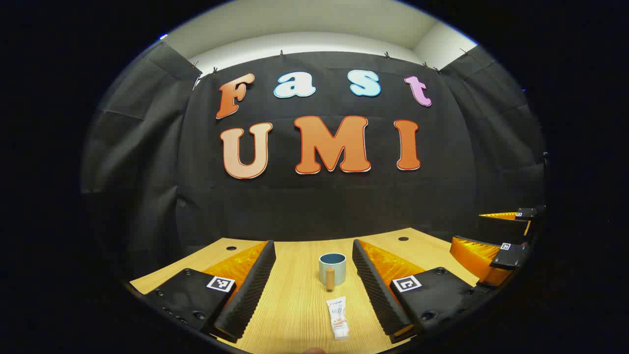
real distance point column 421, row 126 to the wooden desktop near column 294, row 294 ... 39.0 inches.
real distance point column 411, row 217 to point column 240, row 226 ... 34.3 inches.
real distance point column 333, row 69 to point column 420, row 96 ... 21.0 inches.
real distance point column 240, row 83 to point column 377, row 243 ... 46.2 inches.
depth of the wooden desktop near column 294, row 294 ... 11.8 inches.
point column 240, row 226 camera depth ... 27.0 inches.
